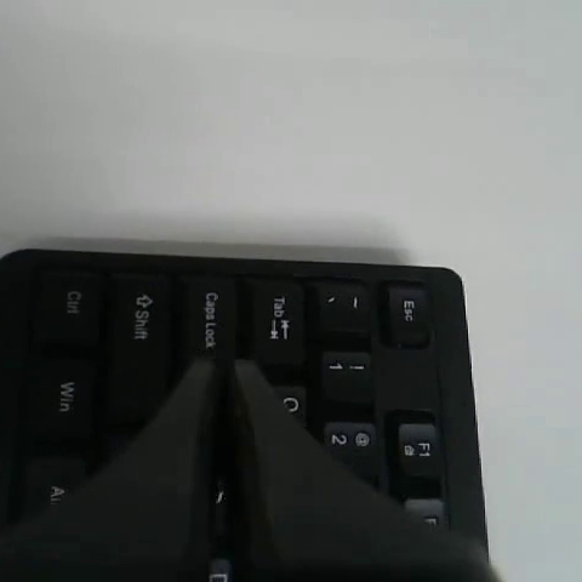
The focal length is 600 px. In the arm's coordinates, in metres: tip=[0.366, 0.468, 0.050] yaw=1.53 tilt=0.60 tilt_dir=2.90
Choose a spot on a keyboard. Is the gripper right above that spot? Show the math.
Keyboard: pixel (85, 338)
Going straight down, the gripper lands at: (189, 424)
Error right in the picture ~ -0.031 m
Error up in the picture ~ 0.022 m
Picture right, in the arm's axes = (cos(yaw), sin(yaw)) = (cos(1.53), sin(1.53)) = (0.041, 0.999)
Picture up, in the arm's axes = (-sin(yaw), cos(yaw)) = (-0.999, 0.041)
Move = error right * picture right + error up * picture up = -0.031 * (0.041, 0.999) + 0.022 * (-0.999, 0.041) = (-0.023, -0.030) m
New position = tip + move = (0.366, 0.468) + (-0.023, -0.030) = (0.343, 0.438) m
Length of the move = sqrt((-0.023)**2 + (-0.030)**2) = 0.038 m
Lined up (within 0.02 m)? 0.038 >= 0.02, so no
